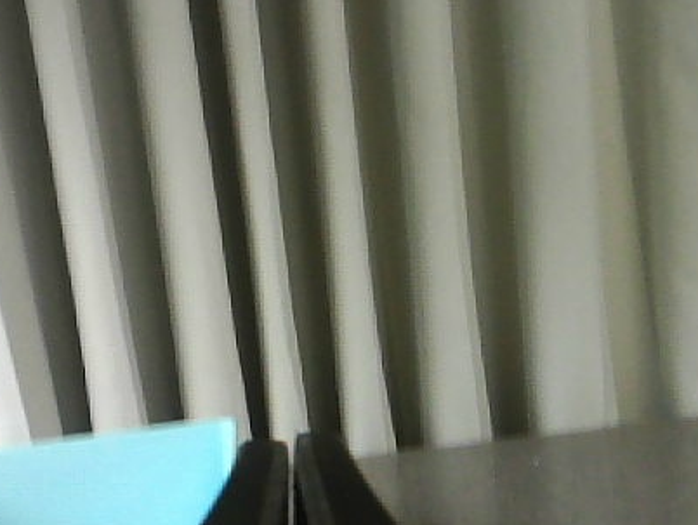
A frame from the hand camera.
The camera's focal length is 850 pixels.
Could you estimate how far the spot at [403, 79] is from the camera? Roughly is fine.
78 centimeters
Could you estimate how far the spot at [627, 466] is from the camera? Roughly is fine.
71 centimeters
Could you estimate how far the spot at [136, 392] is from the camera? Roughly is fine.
80 centimeters
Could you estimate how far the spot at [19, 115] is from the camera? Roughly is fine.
78 centimeters
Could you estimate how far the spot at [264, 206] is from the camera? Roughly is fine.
79 centimeters
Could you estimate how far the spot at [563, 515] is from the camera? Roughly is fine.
63 centimeters
